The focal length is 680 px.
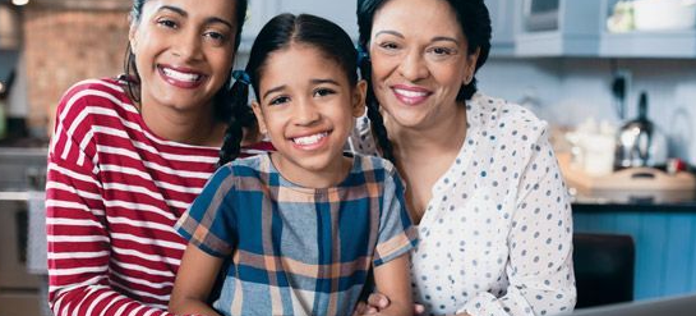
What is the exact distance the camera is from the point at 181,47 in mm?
1125

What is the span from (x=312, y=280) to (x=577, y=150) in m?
1.88

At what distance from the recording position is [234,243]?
1118 mm

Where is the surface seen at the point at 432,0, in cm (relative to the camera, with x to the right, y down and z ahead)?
(15, -27, 118)

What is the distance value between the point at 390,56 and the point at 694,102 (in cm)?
194

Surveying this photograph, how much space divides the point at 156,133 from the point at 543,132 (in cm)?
71

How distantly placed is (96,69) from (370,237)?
2.76 meters

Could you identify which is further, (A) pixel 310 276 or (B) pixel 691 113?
(B) pixel 691 113

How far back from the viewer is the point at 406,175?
1339 millimetres

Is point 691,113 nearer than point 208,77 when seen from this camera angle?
No

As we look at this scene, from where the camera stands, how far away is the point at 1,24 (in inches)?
125

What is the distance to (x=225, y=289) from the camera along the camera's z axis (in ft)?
3.68

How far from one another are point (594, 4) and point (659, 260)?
94 centimetres

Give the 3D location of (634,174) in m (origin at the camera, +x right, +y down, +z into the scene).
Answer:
(1.03, 0.06, 2.44)

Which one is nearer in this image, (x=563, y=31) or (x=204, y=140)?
(x=204, y=140)

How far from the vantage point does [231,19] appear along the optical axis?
117 centimetres

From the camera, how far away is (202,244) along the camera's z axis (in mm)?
1085

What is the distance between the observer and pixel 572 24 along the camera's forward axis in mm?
2496

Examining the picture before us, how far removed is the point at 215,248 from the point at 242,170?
132 millimetres

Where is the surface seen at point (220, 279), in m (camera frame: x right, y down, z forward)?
(-0.22, 0.21, 1.16)

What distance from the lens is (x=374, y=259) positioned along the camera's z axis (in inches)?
45.4
